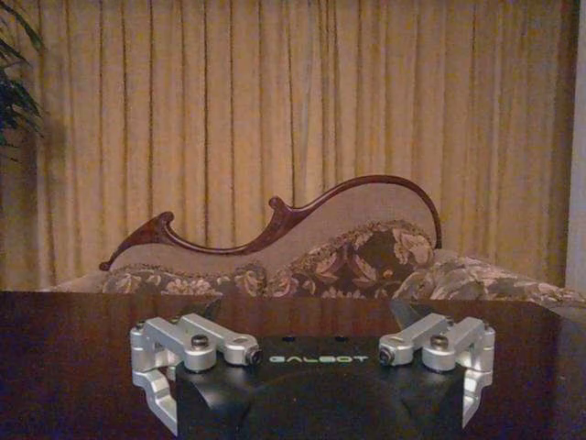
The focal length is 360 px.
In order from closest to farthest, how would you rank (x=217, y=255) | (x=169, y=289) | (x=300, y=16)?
(x=169, y=289), (x=217, y=255), (x=300, y=16)

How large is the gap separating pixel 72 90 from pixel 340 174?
1.81m

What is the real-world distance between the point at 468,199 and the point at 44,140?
276.1 centimetres

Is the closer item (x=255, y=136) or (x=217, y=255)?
(x=217, y=255)

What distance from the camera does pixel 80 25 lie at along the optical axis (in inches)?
88.90

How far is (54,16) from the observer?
7.411ft

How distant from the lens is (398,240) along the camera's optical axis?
1483mm

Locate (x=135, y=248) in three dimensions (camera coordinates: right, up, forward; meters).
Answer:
(-0.772, -0.134, 1.795)

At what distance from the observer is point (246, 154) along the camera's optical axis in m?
2.29

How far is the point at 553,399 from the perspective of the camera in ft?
1.03

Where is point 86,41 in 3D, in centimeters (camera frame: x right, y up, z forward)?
(-129.7, 115.4, 226.4)

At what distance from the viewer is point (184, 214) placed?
233.9 cm

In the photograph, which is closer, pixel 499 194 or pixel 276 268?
pixel 276 268

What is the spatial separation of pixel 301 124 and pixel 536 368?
6.697ft

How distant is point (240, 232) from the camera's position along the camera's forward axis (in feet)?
7.71

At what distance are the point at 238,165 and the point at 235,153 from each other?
0.08m

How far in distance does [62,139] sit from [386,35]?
2180 millimetres

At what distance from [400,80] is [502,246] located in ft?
4.04

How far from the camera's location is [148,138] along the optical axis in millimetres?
2295

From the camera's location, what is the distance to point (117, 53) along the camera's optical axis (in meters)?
2.26

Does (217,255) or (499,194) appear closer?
(217,255)

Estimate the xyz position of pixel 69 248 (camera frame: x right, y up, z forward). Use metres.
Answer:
(-1.465, -0.177, 2.360)

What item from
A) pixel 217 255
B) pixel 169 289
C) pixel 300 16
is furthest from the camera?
pixel 300 16
